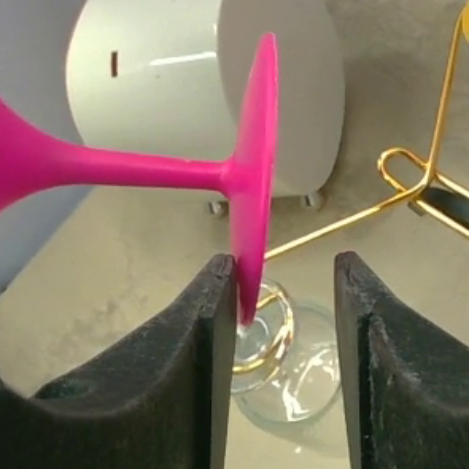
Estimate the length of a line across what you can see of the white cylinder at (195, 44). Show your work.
Actual span: about 27.2 cm
Edge pixels: (81, 14), (343, 84)
Span in the image = sqrt((343 - 81)^2 + (84 - 14)^2) = 271 px
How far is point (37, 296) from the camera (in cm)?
81.4
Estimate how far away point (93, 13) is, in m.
0.560
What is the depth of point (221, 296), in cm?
11.4
